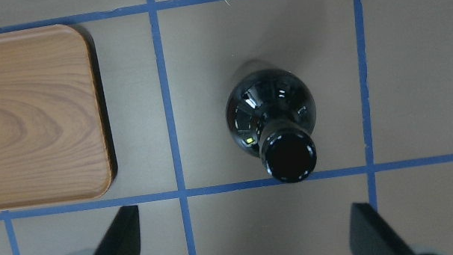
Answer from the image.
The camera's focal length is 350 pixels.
what's the forward distance to the tray at pixel 27,117 from the fingertips along the tool axis Answer: About 26.6 centimetres.
How big is the sideways gap from the hand to the tray at pixel 27,117, and which way? Answer: 24.4 centimetres to the left.
